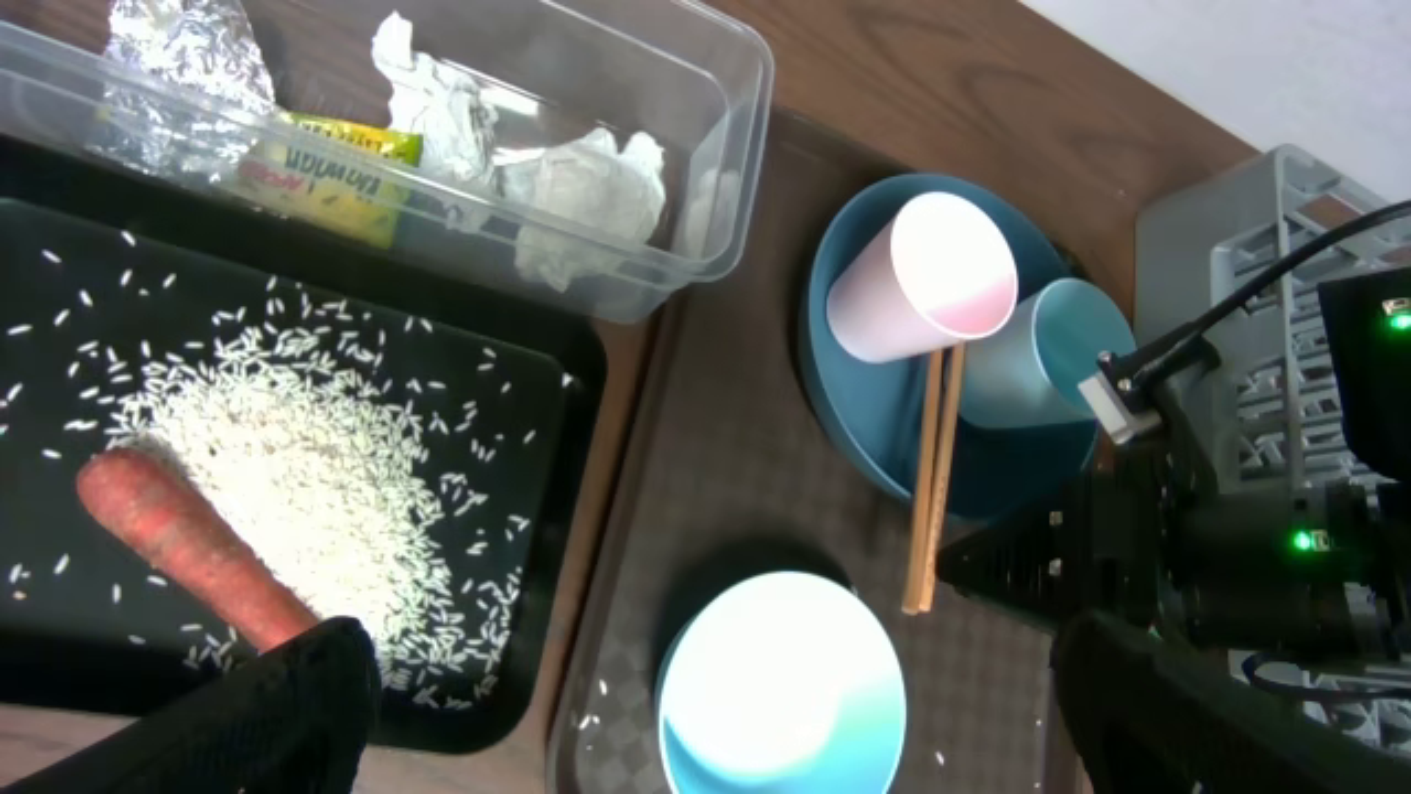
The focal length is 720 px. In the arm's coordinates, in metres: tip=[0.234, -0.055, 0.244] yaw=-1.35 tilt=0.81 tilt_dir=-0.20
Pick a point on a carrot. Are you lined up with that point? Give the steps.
Carrot: pixel (148, 508)
Going straight down, the gripper lands at: (486, 607)
Gap right in the picture ≈ -0.127 m
Gap up in the picture ≈ 0.035 m
Picture right, in the arm's axes = (cos(yaw), sin(yaw)) = (cos(-1.35), sin(-1.35)) = (0.219, -0.976)
Picture up, in the arm's axes = (-sin(yaw), cos(yaw)) = (0.976, 0.219)
Move = gap right × picture right + gap up × picture up = -0.127 × (0.219, -0.976) + 0.035 × (0.976, 0.219) = (0.006, 0.132) m
Target = tip + move = (0.234, -0.055) + (0.006, 0.132) = (0.240, 0.077) m
Distance to move = √(0.006² + 0.132²) = 0.132 m
Lined up (within 0.02 m)? 0.132 ≥ 0.02, so no
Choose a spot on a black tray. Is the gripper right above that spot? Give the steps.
Black tray: pixel (71, 199)
Going straight down, the gripper lands at: (486, 607)
Gap right in the picture ≈ -0.180 m
Gap up in the picture ≈ 0.161 m
Picture right, in the arm's axes = (cos(yaw), sin(yaw)) = (cos(-1.35), sin(-1.35)) = (0.219, -0.976)
Picture up, in the arm's axes = (-sin(yaw), cos(yaw)) = (0.976, 0.219)
Move = gap right × picture right + gap up × picture up = -0.180 × (0.219, -0.976) + 0.161 × (0.976, 0.219) = (0.118, 0.211) m
Target = tip + move = (0.234, -0.055) + (0.118, 0.211) = (0.352, 0.156) m
Distance to move = √(0.118² + 0.211²) = 0.242 m
Lined up (within 0.02 m)? 0.242 ≥ 0.02, so no
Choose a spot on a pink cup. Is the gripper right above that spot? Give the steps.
Pink cup: pixel (922, 296)
Going straight down, the gripper lands at: (486, 607)
Gap right in the picture ≈ 0.185 m
Gap up in the picture ≈ 0.150 m
Picture right, in the arm's axes = (cos(yaw), sin(yaw)) = (cos(-1.35), sin(-1.35)) = (0.219, -0.976)
Picture up, in the arm's axes = (-sin(yaw), cos(yaw)) = (0.976, 0.219)
Move = gap right × picture right + gap up × picture up = 0.185 × (0.219, -0.976) + 0.150 × (0.976, 0.219) = (0.187, -0.148) m
Target = tip + move = (0.234, -0.055) + (0.187, -0.148) = (0.421, -0.203) m
Distance to move = √(0.187² + (-0.148)²) = 0.238 m
Lined up (within 0.02 m)? 0.238 ≥ 0.02, so no
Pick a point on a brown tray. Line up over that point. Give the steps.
Brown tray: pixel (741, 503)
Going straight down, the gripper lands at: (486, 607)
Gap right in the picture ≈ 0.125 m
Gap up in the picture ≈ 0.053 m
Picture right, in the arm's axes = (cos(yaw), sin(yaw)) = (cos(-1.35), sin(-1.35)) = (0.219, -0.976)
Picture up, in the arm's axes = (-sin(yaw), cos(yaw)) = (0.976, 0.219)
Move = gap right × picture right + gap up × picture up = 0.125 × (0.219, -0.976) + 0.053 × (0.976, 0.219) = (0.079, -0.110) m
Target = tip + move = (0.234, -0.055) + (0.079, -0.110) = (0.313, -0.165) m
Distance to move = √(0.079² + (-0.110)²) = 0.135 m
Already lined up (within 0.02 m)? 0.135 ≥ 0.02, so no
